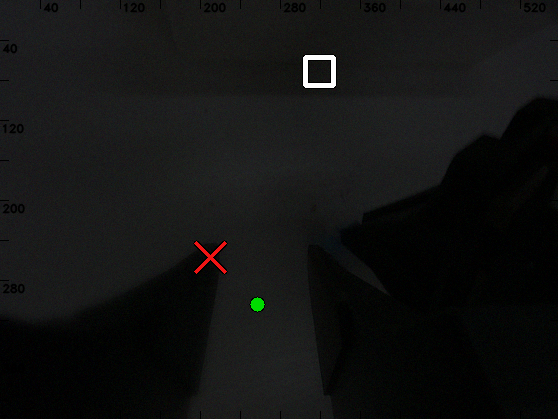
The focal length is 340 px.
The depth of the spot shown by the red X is 131 millimetres.
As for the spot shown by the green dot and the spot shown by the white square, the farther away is the spot shown by the white square.
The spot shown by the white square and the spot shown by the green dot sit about 175 millimetres from each other.
